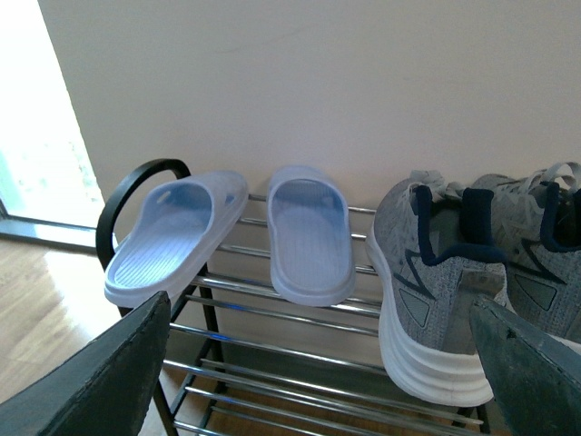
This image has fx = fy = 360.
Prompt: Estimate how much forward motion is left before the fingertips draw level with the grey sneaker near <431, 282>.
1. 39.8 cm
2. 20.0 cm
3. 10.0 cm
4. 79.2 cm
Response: 3

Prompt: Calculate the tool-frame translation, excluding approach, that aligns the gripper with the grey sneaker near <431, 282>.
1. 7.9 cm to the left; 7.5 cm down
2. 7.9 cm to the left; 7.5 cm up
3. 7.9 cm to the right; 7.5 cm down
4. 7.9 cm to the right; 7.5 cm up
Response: 3

